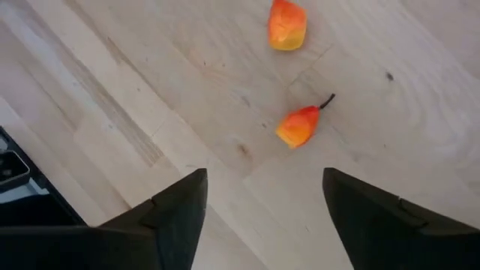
Question: Is the stem seen at (327, 101) still farther away than 20 centimeters along the line the tool tip is pointing? Yes or no?
Answer: No.

Question: How much do I need to move up or down, in my own frame, to center the gripper on the stem seen at (327, 101)?
Answer: Up by 1.5 centimeters.

Question: How far to the side of the end effector does the stem seen at (327, 101) lie?
Answer: Right by 5.7 centimeters.

